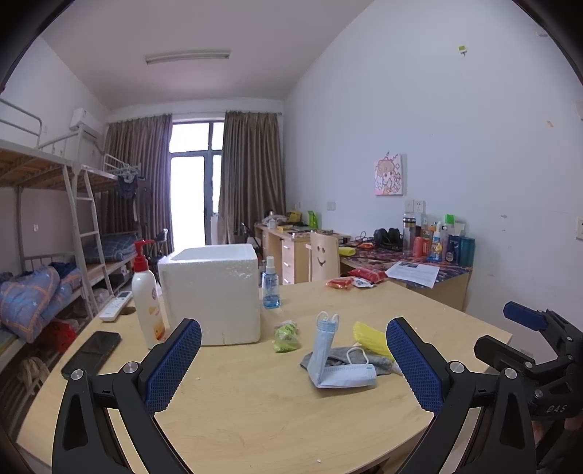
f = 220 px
From the viewpoint of this photo, the foam box at [213, 295] is 1ft away.
The lotion bottle at [148, 295] appears at a camera distance of 1ft.
The depth of point [273, 72] is 9ft.
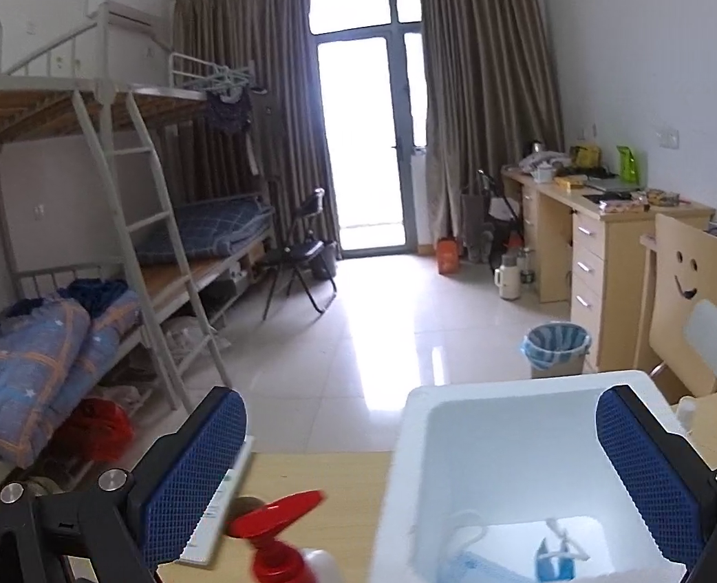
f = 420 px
From the viewpoint of this photo, point [565, 6] is 8ft away.
Point [398, 60] appears at a camera distance of 11ft.
The depth of point [398, 27] is 10ft.
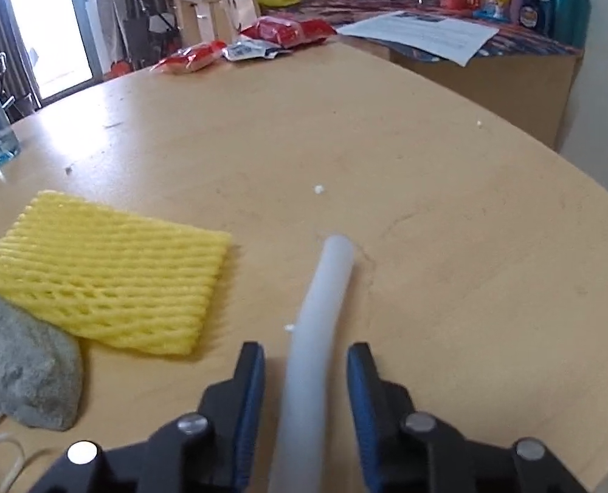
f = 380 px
From the viewpoint of this photo, point [6, 144] is 1ft away.
The depth of point [131, 38] is 8ft.
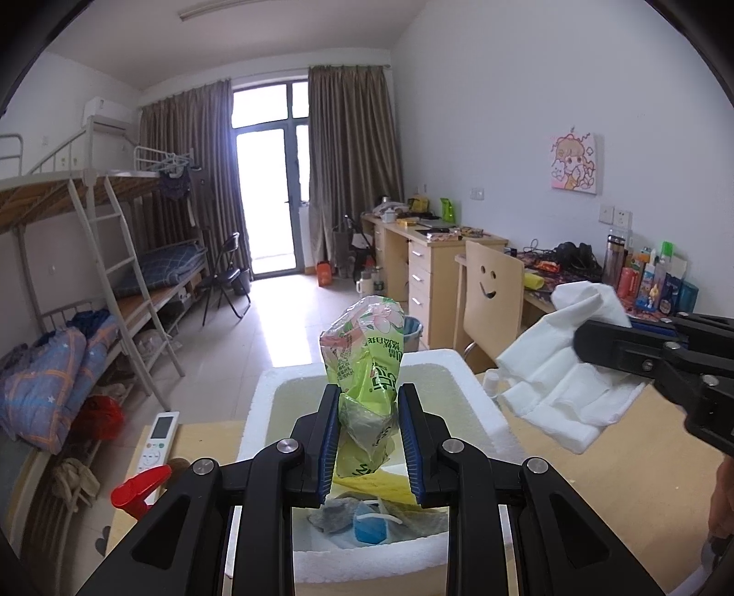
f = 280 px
From the viewpoint of this photo, point [147, 313] is 5ft away.
The depth of point [228, 411] is 5ft.
